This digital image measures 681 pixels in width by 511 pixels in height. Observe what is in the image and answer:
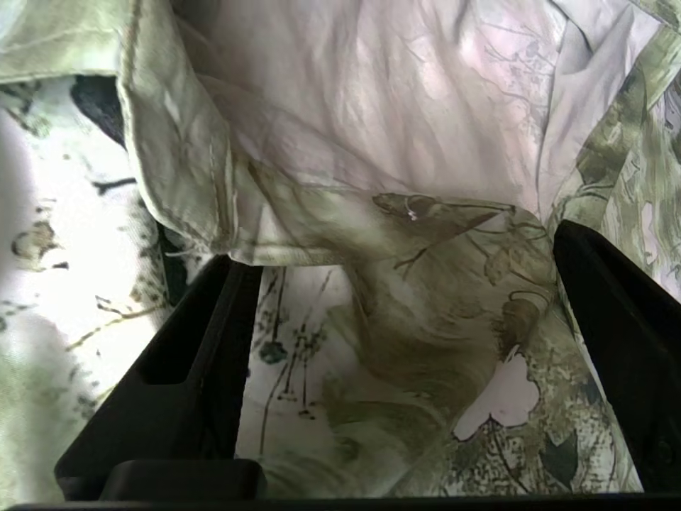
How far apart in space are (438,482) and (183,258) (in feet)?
0.396

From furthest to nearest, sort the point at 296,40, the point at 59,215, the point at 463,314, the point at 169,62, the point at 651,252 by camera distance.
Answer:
the point at 651,252
the point at 463,314
the point at 296,40
the point at 59,215
the point at 169,62

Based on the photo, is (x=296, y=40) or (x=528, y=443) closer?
(x=296, y=40)

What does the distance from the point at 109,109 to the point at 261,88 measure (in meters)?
0.048

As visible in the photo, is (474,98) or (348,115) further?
(474,98)

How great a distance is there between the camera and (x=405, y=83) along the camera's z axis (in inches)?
7.15

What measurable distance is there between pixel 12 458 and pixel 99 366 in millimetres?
23

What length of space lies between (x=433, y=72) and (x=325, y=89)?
6.0cm

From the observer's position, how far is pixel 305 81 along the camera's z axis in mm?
152

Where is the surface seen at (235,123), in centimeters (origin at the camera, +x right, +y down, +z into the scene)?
(-2.9, -3.7, 13.2)

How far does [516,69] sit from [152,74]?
8.26 inches

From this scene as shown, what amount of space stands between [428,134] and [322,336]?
0.095 meters

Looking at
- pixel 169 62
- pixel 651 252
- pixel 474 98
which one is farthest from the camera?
pixel 651 252

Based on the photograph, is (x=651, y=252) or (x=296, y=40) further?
(x=651, y=252)

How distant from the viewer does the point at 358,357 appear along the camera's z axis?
152 millimetres

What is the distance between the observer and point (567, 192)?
0.764 ft

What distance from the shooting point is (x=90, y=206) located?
111 millimetres

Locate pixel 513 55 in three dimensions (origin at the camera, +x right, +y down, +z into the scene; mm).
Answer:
(92, -106, 240)

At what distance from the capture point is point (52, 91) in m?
0.104

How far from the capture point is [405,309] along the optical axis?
0.545 ft

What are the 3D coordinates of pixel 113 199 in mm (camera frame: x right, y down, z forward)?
(-54, -13, 112)

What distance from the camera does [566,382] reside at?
0.198 metres

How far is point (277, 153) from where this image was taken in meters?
0.138
